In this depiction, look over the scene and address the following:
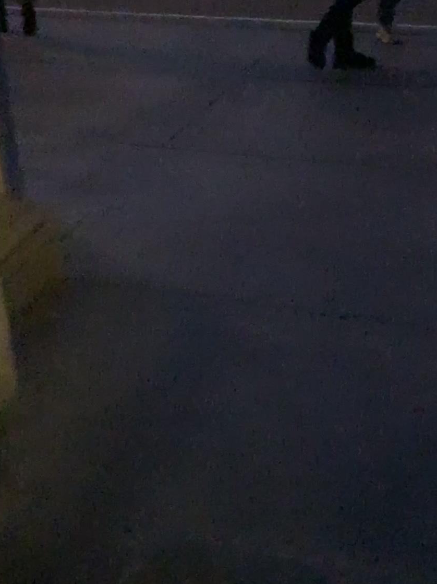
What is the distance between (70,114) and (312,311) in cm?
251

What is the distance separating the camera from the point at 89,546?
185 centimetres

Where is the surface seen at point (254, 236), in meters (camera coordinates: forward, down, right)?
(3.29, -0.22, 0.14)

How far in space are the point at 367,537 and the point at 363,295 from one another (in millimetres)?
1148

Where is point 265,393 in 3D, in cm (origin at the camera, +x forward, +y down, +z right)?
(237, 29, 13)

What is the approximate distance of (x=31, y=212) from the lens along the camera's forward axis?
2.57 meters

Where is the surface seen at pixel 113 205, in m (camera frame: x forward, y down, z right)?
(3.60, -0.38, -0.46)

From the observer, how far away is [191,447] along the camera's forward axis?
7.08ft

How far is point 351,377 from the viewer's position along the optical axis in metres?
2.44

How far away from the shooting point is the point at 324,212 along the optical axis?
137 inches

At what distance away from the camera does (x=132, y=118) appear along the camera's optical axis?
4.65m

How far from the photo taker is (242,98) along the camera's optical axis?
16.2ft

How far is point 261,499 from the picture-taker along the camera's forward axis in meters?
1.99

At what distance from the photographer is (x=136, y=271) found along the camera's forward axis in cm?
305
